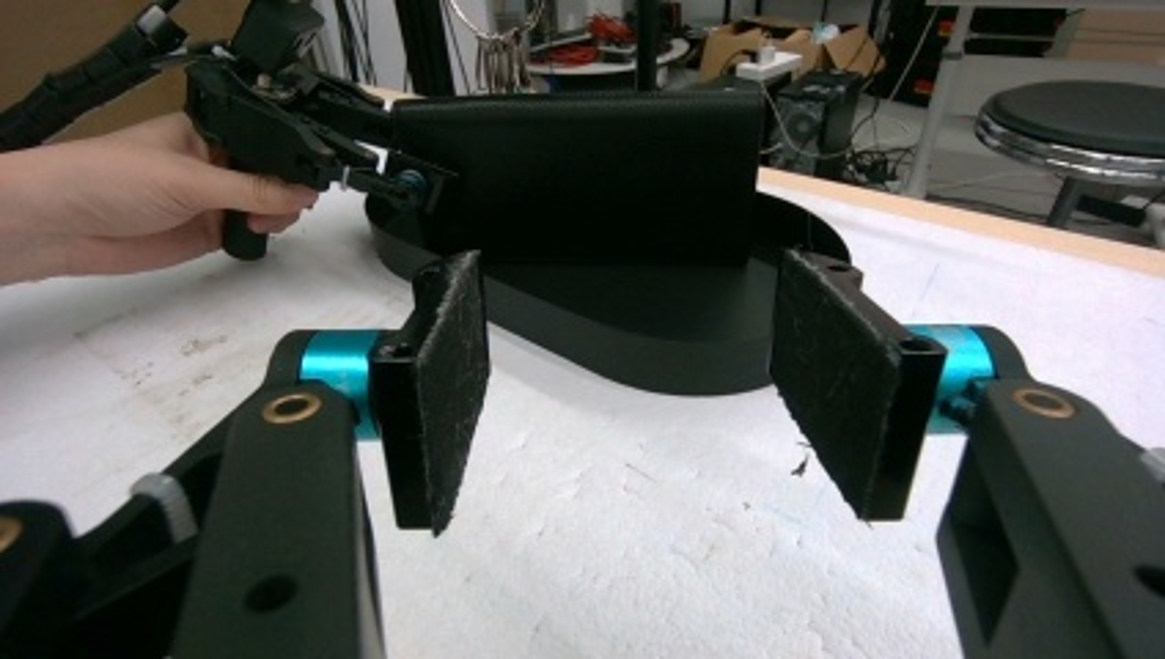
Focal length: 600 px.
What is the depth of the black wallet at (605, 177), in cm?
31.9
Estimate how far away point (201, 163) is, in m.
0.291
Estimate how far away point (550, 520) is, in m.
0.211
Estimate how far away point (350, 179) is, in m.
0.304
